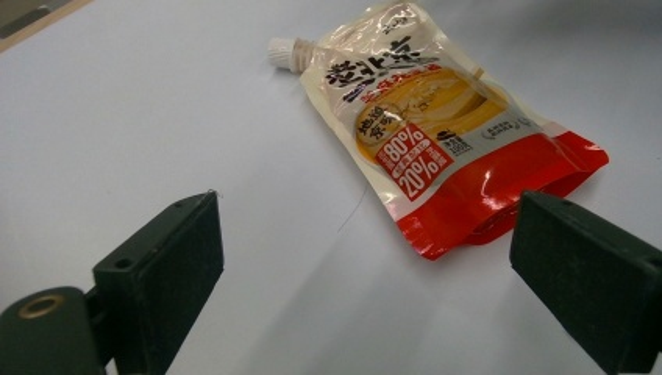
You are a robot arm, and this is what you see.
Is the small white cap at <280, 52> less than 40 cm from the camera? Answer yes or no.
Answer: yes
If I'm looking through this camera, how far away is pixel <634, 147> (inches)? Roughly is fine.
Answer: 6 in
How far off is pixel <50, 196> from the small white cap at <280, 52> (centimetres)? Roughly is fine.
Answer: 15 cm
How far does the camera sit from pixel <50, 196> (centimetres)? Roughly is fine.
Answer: 19 cm
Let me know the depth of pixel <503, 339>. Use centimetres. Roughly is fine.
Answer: 12 cm
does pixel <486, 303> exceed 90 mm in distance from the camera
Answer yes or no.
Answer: yes
